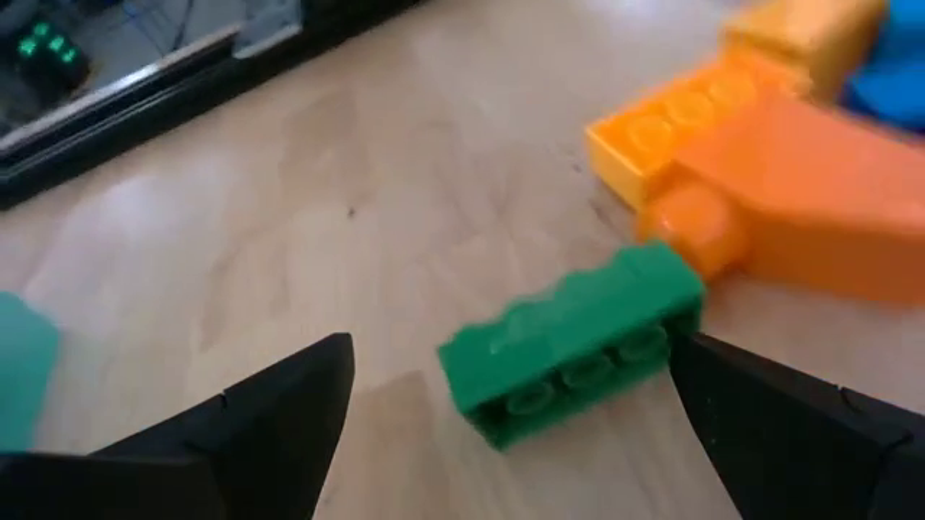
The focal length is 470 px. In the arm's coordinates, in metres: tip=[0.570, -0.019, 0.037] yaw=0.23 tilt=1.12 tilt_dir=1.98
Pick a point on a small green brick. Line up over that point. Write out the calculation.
Small green brick: pixel (570, 360)
Spot straight below the gripper: (514, 354)
Gap right in the image ≈ 0.013 m
Gap up in the image ≈ -0.003 m
Image right, in the arm's axes = (cos(yaw), sin(yaw)) = (cos(0.23), sin(0.23)) = (0.974, 0.228)
Image up, in the arm's axes = (-sin(yaw), cos(yaw)) = (-0.228, 0.974)
Move = gap right × image right + gap up × image up = 0.013 × (0.974, 0.228) + (-0.003) × (-0.228, 0.974) = (0.013, 0.000) m
Target = tip + move = (0.570, -0.019) + (0.013, 0.000) = (0.583, -0.019) m
Distance to move = √(0.013² + 0.000²) = 0.013 m
Already lined up (within 0.02 m)? 0.013 < 0.02, so yes
